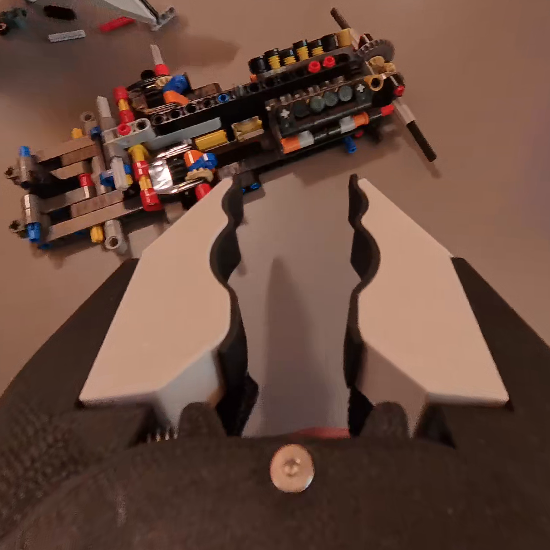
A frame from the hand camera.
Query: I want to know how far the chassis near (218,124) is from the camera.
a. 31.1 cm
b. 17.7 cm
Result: b
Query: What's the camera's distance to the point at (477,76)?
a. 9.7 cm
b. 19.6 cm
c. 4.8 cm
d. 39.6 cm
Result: b
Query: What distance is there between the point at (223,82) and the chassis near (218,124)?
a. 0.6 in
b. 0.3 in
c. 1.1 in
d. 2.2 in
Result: d
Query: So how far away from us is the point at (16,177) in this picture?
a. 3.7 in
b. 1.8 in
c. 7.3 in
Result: c
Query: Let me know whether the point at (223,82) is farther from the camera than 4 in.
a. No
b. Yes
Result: b
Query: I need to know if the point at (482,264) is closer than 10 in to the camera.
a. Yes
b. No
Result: a
